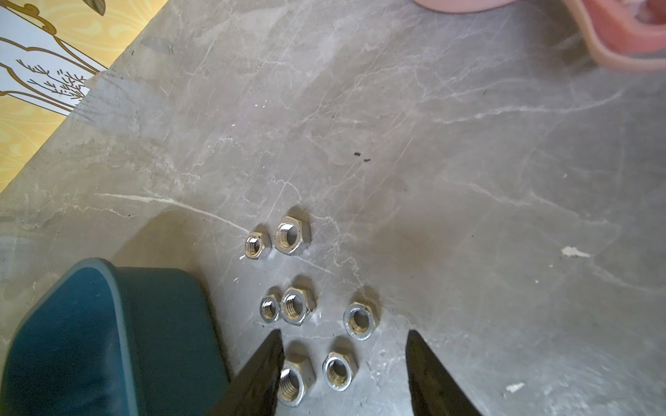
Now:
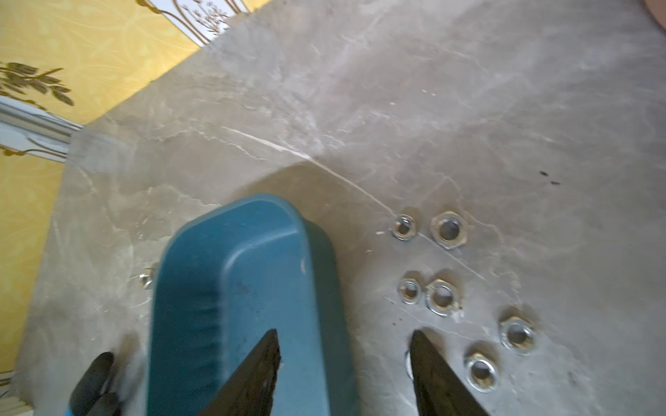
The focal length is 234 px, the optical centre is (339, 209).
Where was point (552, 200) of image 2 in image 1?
[368, 176]
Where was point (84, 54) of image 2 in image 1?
out of view
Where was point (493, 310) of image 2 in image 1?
[343, 300]
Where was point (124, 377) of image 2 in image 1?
out of view
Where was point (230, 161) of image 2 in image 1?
[106, 228]
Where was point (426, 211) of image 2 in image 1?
[274, 221]
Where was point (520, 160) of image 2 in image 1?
[338, 147]
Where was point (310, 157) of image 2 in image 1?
[174, 200]
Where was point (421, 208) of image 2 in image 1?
[270, 219]
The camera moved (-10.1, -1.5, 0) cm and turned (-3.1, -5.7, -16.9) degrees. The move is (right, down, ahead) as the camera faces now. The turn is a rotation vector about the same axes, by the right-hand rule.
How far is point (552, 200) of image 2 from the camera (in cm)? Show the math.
In image 1: (368, 176)
Lens distortion: small
Corrected for the turn = (368, 176) rotated by (3.1, 5.7, 16.9) degrees = (403, 176)
Shift in x = 403 - 552 = -149 px
Pixels from centre = 403 - 339 = 64 px
Depth = (focal length · move right - pixels from centre · move ahead) / shift = (234 · (-10.1) - 64 · 0) / (-149) = (-2363.4 - 0) / (-149) = -2363.4 / (-149) = 15.9 cm
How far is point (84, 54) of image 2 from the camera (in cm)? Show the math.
In image 1: out of view, so can't triangulate
Depth ≈ 42.4 cm
